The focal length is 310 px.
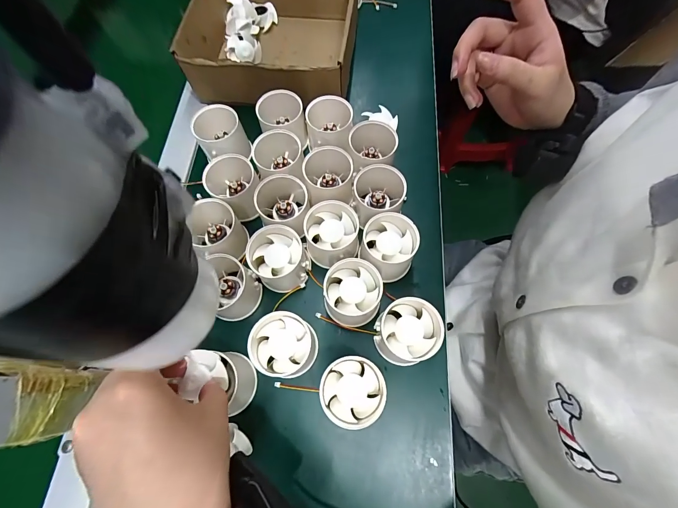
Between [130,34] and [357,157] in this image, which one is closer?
[357,157]

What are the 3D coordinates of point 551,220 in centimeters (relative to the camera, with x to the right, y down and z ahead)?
(17.4, -2.7, 25.6)

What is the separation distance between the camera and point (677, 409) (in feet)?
0.496

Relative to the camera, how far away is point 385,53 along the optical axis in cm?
48.5

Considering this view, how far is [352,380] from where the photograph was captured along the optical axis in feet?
0.840

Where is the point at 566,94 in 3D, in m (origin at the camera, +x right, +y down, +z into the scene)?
(0.190, -0.134, 0.262)

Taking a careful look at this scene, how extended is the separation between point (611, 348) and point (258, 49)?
0.486 m

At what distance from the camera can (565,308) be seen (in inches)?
8.60

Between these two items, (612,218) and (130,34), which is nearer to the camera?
(612,218)

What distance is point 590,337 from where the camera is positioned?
196mm

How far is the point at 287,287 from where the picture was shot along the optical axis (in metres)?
0.320

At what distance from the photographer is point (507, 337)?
283 mm

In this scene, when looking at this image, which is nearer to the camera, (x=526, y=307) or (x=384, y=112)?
(x=526, y=307)

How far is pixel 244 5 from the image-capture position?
0.436m

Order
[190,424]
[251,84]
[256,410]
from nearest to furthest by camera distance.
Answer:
[190,424]
[256,410]
[251,84]

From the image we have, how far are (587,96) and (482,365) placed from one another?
29.9 centimetres

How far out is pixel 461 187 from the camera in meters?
1.208

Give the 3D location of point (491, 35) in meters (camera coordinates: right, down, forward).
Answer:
(0.122, -0.176, 0.252)

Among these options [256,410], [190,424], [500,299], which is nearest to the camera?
[190,424]

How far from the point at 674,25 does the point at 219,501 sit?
3.435ft

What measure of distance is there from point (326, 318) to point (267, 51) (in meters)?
0.384

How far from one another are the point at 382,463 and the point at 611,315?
21.1 centimetres

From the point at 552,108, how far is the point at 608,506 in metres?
0.275
